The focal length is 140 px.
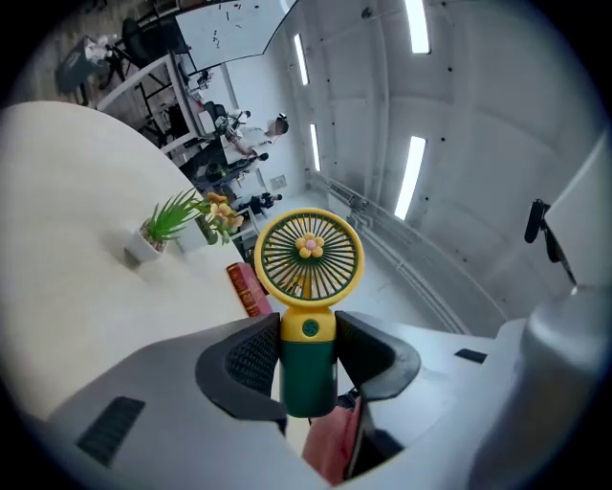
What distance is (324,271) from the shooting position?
0.310ft

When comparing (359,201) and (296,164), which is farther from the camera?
(296,164)

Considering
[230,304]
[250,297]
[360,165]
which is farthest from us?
[360,165]

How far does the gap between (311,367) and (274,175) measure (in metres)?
5.221

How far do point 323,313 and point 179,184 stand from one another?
0.488 metres

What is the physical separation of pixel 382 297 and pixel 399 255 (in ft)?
3.430

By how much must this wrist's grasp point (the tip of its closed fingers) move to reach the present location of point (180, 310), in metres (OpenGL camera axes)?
(-0.201, -0.049, -0.061)

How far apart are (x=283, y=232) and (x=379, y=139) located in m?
3.487

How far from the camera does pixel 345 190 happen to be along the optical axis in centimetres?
372.2

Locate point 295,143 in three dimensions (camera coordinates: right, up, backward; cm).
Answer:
(-31.4, 324.1, -409.6)

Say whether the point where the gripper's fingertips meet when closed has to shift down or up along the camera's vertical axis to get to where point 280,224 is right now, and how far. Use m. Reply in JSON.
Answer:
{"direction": "up", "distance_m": 0.067}

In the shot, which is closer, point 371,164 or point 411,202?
point 411,202

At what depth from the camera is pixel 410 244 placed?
2.460 m

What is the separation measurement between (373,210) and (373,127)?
1.832 metres

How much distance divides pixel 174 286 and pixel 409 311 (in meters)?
3.202

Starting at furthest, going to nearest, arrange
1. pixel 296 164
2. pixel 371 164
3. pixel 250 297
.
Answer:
pixel 296 164, pixel 371 164, pixel 250 297

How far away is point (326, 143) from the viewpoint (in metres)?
3.624

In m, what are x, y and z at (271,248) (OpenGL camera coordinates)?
(-0.023, -0.003, -0.096)

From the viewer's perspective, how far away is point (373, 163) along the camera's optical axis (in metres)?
2.856

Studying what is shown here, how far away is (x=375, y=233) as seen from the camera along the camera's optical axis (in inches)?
131.80

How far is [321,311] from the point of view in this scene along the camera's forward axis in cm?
8.5

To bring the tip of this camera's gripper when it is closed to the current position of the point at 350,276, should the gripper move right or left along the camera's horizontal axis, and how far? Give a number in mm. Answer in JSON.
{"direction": "right", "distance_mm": 22}

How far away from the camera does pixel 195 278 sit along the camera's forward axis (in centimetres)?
24.5

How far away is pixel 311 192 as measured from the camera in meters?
5.367

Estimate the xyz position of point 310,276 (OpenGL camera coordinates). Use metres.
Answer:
(0.003, -0.021, -0.094)

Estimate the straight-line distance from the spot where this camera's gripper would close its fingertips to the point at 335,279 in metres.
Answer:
0.036

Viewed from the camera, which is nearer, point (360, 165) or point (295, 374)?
point (295, 374)
